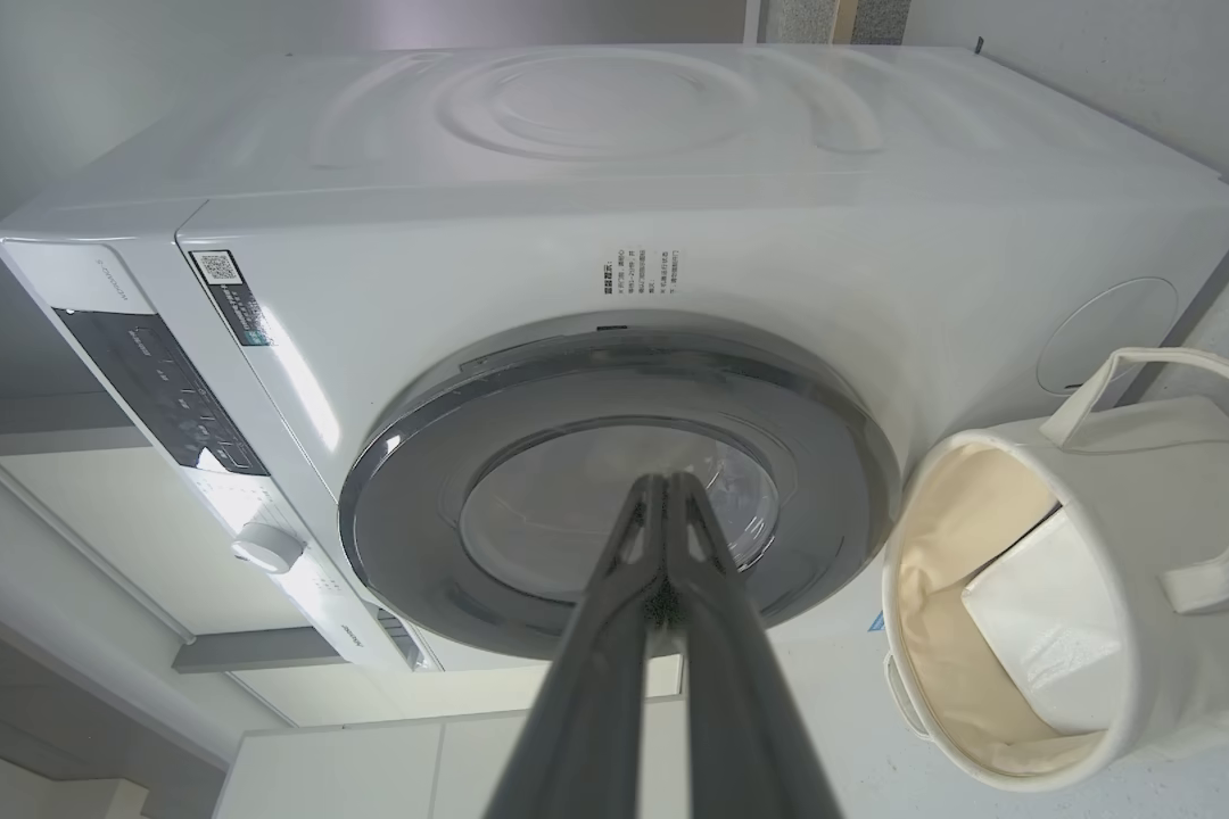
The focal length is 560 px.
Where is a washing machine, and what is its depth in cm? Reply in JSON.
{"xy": [451, 286], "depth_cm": 35.0}
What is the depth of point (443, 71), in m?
0.56
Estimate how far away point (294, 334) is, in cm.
36.3
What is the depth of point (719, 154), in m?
0.40
